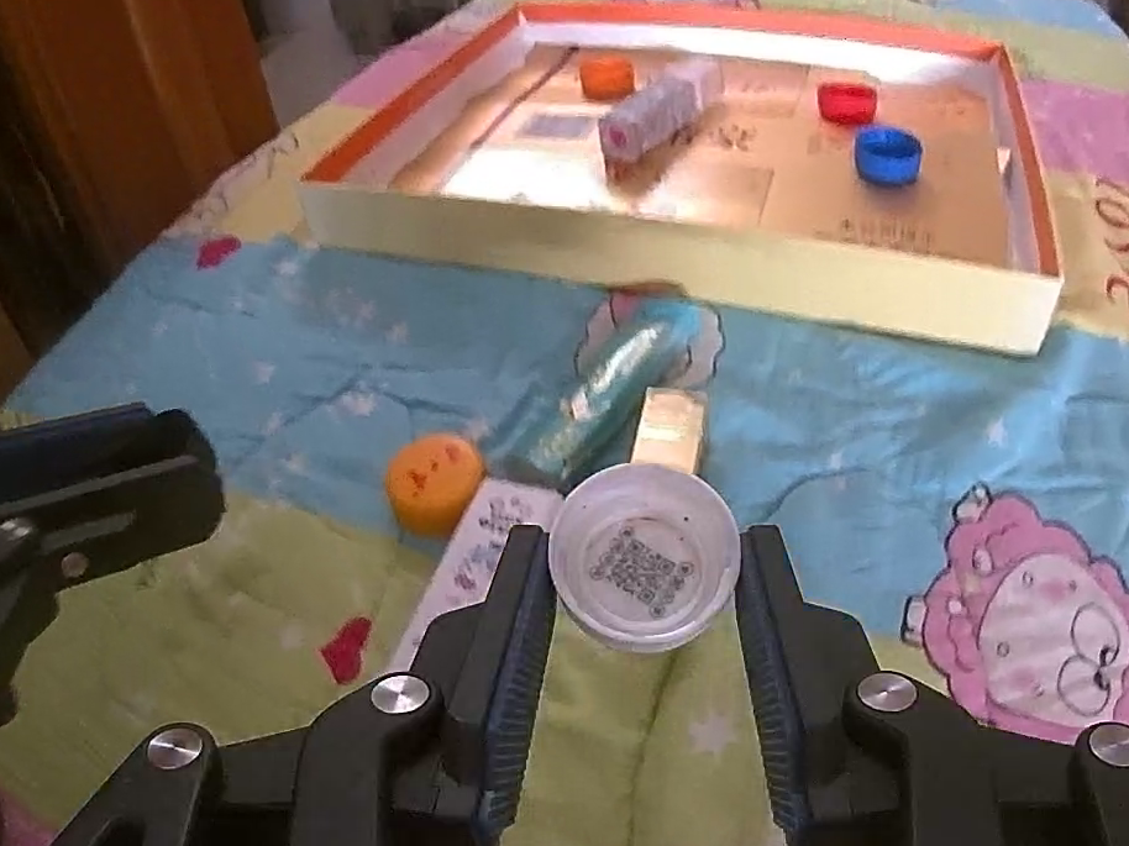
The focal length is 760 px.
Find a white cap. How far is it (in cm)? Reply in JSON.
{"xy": [640, 544], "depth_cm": 12.0}
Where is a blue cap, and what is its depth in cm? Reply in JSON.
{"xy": [887, 153], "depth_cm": 32.3}
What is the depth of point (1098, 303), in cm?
25.9
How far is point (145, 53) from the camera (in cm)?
30.9
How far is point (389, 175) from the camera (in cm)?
35.0
